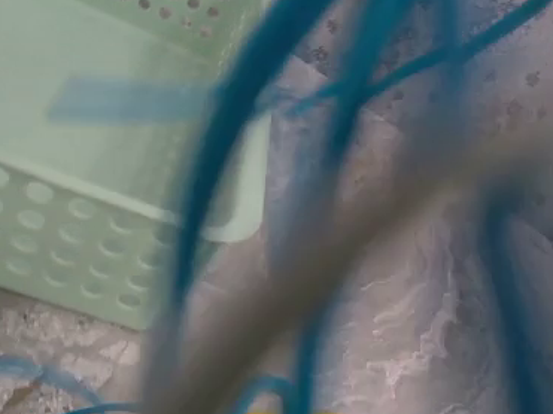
Question: How do the point at (36, 295) and the point at (380, 124) compare, which is closer to the camera? Answer in a sentence.
Answer: It looks like the point at (36, 295) is nearer.

Question: Please verify whether the lens is less than 0.3 metres from the point at (534, 210).
Answer: Nope

Question: What is the range offset of the point at (483, 201) behind the point at (397, 236) (metres)? Answer in a sentence.
Answer: That's about 0.091 metres.

Question: Given the point at (331, 405) and the point at (99, 373), return the one farther from the camera. Answer in a sentence.
Answer: The point at (331, 405) is deeper.

Question: I need the actual distance from the point at (99, 373) to the point at (36, 295), not the on-screen one. [metres] Answer in a sentence.
Answer: They're about 0.041 metres apart.

